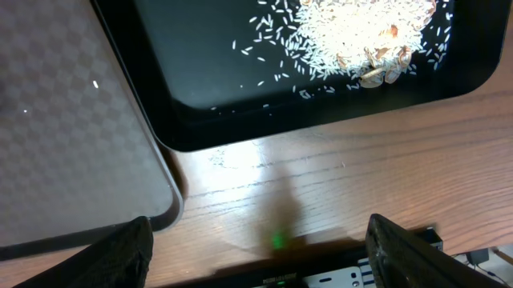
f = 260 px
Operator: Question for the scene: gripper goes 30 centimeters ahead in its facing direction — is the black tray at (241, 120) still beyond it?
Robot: No.
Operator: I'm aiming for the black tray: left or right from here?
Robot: Left.
